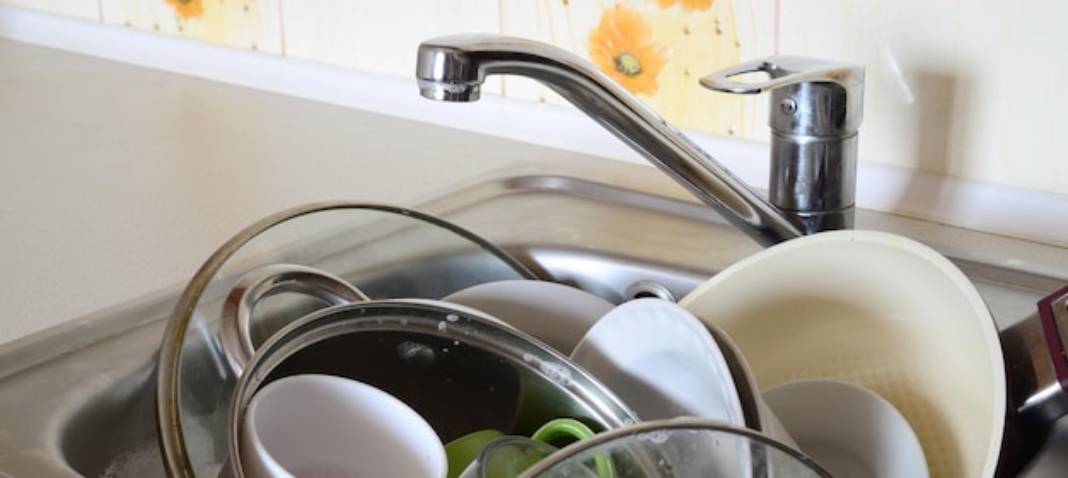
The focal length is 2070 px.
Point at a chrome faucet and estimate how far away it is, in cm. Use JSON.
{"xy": [652, 130], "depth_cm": 114.7}
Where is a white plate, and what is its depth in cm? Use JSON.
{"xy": [661, 362], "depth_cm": 105.7}
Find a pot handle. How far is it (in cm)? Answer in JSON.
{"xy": [267, 289], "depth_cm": 114.1}
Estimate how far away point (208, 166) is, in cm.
147.4
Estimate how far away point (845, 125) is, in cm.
116.8
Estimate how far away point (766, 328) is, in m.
1.14
